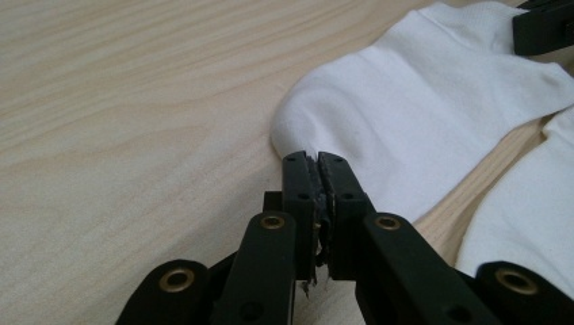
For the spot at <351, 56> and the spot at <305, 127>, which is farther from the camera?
The spot at <351, 56>.
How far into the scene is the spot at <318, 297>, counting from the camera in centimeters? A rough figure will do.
Roughly 10 centimetres.
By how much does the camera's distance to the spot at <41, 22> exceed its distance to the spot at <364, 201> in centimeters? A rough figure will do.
Roughly 6 centimetres.
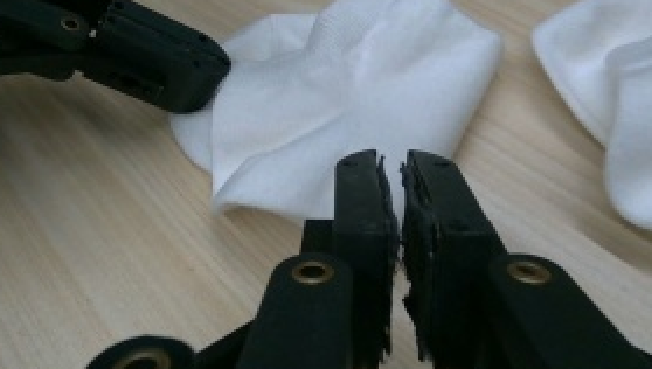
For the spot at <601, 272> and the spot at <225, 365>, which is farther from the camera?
The spot at <601, 272>.
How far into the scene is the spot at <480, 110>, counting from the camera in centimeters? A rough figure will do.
Roughly 16 centimetres.
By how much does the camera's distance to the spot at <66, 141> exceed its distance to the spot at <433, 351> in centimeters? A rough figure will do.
Roughly 11 centimetres.
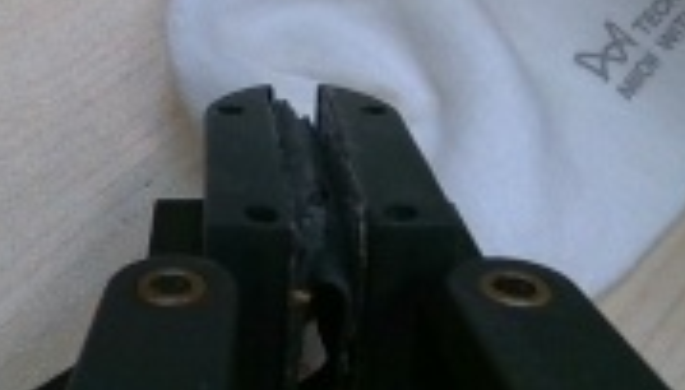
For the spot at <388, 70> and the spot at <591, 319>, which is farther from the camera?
The spot at <388, 70>.
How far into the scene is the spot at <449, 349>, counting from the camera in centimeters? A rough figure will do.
Roughly 7 centimetres.
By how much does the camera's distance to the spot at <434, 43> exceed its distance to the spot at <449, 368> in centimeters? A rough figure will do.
Roughly 4 centimetres.
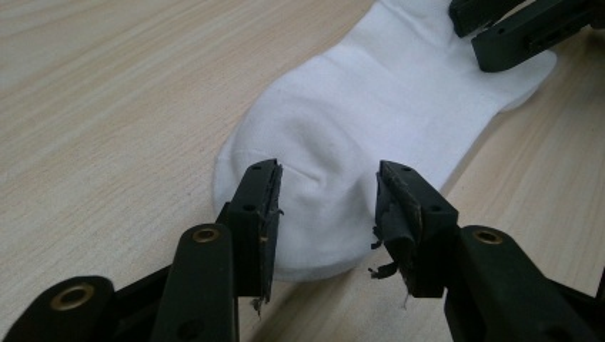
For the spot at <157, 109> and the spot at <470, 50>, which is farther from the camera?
The spot at <470, 50>.
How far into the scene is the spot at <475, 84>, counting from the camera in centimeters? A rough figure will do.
Roughly 16 centimetres.
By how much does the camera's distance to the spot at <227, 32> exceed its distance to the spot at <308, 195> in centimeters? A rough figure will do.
Roughly 6 centimetres.
